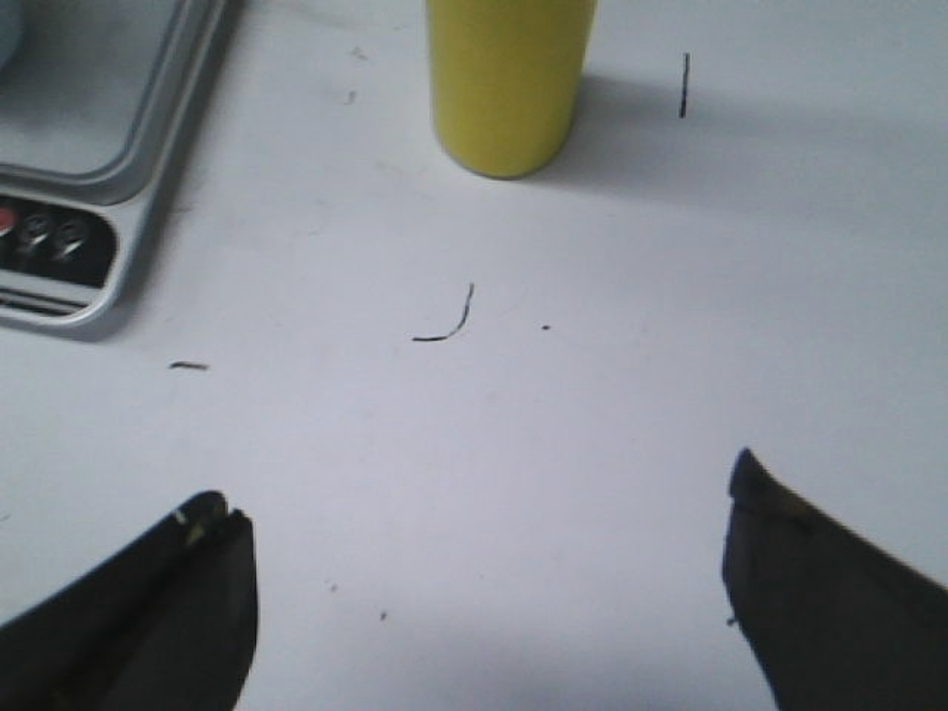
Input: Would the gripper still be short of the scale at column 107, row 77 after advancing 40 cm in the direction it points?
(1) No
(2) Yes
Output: 1
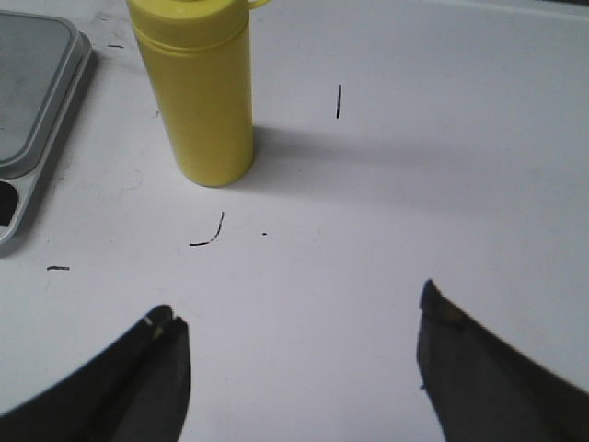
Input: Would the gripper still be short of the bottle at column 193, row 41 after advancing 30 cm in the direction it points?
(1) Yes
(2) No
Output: 2
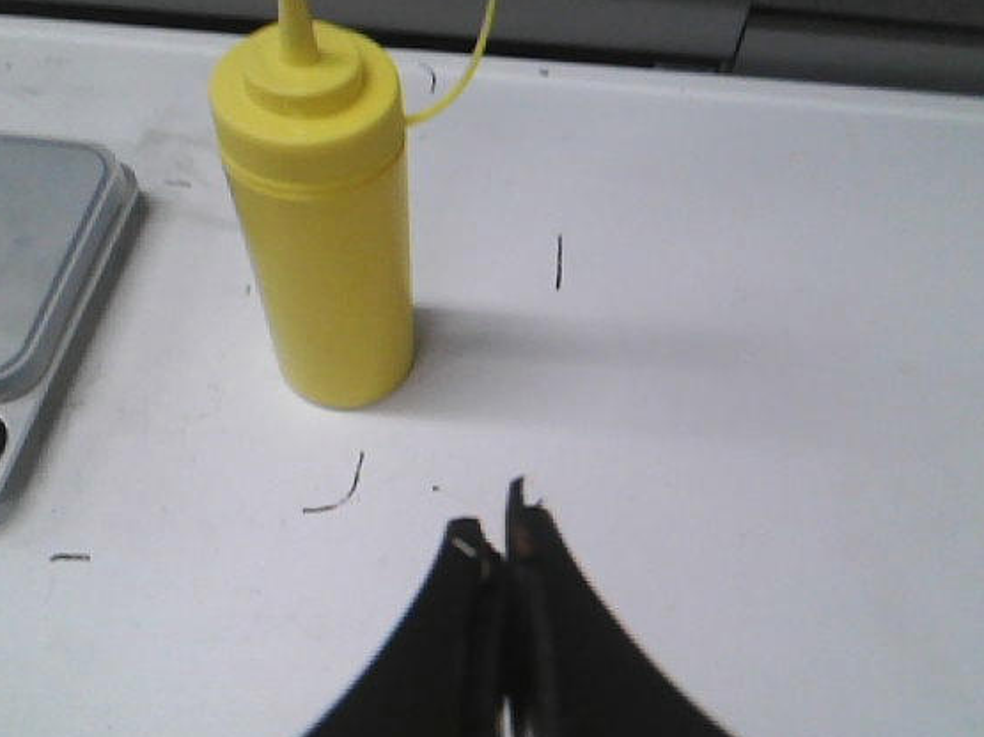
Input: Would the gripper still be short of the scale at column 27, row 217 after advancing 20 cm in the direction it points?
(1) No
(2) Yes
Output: 2
